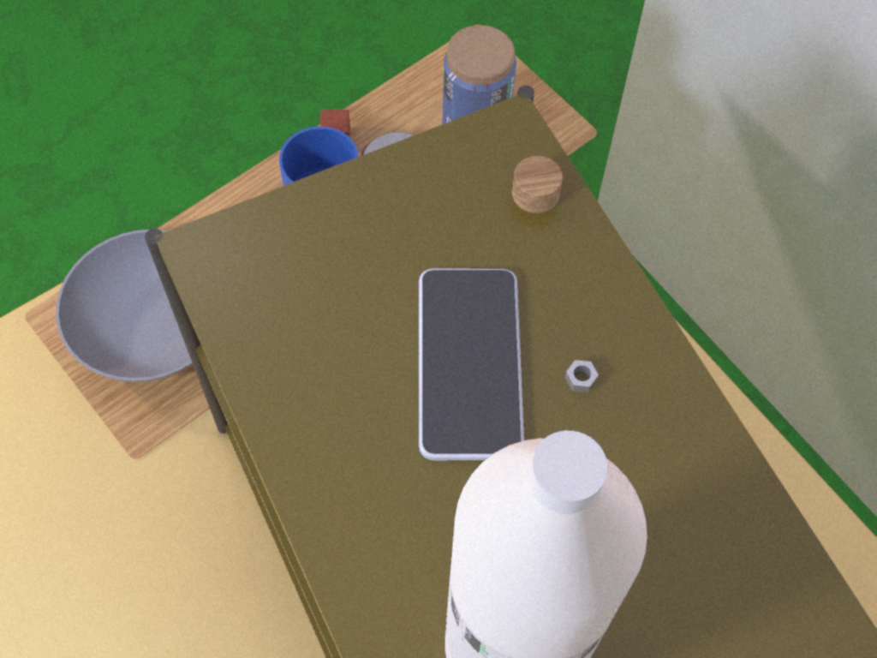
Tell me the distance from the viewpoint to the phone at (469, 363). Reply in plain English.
The image puts the phone at (469, 363) at a depth of 838 millimetres.

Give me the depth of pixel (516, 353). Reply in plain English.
Pixel (516, 353) sits 842 millimetres from the camera.

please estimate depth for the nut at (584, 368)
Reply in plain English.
Looking through the camera, the nut at (584, 368) is about 841 millimetres away.

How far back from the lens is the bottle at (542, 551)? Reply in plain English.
From the lens, the bottle at (542, 551) is about 507 millimetres away.

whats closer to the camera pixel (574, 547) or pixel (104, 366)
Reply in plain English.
Out of pixel (574, 547) and pixel (104, 366), closest to the camera is pixel (574, 547).

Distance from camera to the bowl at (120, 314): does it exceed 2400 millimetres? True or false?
false

